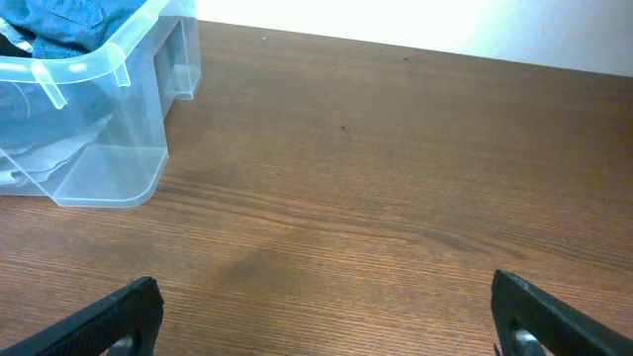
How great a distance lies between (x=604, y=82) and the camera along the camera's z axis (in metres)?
0.527

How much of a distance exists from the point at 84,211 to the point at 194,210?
3.53 inches

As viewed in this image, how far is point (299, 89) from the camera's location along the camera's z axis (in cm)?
43.0

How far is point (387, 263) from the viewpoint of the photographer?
257 mm

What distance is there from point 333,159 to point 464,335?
0.193m

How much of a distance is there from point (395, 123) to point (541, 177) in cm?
17.0

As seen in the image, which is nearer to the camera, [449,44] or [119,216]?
[119,216]

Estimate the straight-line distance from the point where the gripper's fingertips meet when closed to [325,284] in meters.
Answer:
0.153

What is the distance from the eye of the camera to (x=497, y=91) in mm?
474

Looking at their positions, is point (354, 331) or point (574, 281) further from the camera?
point (574, 281)

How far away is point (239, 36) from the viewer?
1.761 feet

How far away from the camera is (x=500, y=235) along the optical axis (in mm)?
287

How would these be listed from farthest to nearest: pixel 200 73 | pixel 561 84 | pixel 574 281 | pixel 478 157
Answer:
pixel 561 84, pixel 200 73, pixel 478 157, pixel 574 281

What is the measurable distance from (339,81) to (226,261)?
1.007 feet

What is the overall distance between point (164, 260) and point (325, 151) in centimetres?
18.7

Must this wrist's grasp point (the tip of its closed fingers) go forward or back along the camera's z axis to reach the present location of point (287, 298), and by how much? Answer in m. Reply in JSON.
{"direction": "forward", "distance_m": 0.136}

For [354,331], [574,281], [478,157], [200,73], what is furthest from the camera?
[200,73]

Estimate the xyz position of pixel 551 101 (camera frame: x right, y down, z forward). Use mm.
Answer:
(350, -111, 468)

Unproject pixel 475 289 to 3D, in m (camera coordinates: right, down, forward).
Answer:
(0.126, 0.088, 0.248)

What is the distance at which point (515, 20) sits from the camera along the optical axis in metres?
0.516

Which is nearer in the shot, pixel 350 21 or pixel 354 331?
pixel 354 331

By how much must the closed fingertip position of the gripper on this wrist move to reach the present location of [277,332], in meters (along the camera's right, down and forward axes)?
(-0.024, 0.069, 0.118)

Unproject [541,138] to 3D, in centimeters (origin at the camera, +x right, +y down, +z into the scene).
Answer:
(28.6, -4.7, 39.9)

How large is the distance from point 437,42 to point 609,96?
0.275m

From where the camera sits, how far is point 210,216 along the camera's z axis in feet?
0.901

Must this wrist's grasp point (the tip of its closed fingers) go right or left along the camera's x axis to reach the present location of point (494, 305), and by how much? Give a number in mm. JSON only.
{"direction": "right", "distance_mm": 49}

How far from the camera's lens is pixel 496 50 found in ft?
1.812
